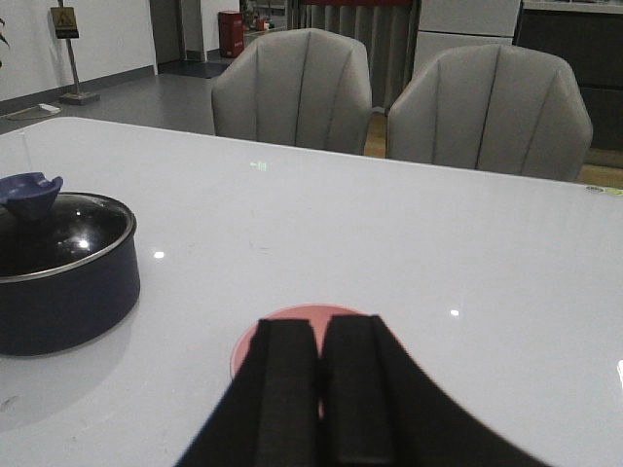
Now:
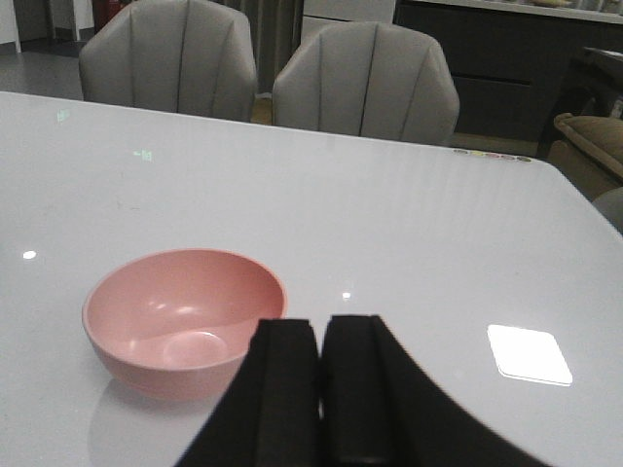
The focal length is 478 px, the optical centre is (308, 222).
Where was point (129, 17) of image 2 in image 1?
[256, 51]
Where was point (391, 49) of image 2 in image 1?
[515, 72]
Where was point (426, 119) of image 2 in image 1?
[553, 146]
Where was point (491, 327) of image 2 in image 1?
out of view
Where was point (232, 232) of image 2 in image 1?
[351, 277]
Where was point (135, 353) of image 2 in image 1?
hidden
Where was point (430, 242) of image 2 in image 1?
[558, 299]
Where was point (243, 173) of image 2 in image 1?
[361, 213]
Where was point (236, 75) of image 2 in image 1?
[352, 104]
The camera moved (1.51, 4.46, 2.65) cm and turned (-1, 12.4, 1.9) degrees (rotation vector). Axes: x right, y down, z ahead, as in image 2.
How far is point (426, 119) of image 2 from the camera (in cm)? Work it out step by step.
In image 1: (553, 146)
Lens distortion: small
Without the rotation = (553, 146) rotated by (1, -12.4, -1.9) degrees = (432, 138)
Parallax in y = 138 - 119 = 19 px
Pixels from centre = 138 - 222 = -84 px
Depth = (focal length * move down - pixels from centre * move ahead) / parallax = (478 * 4.46 - (-84) * 2.65) / 19 = (2131.88 - (-222.6)) / 19 = 2354.48 / 19 = 123.9 cm
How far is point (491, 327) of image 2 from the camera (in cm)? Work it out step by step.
In image 1: out of view, so can't triangulate
Depth by eye ≈ 42.8 cm
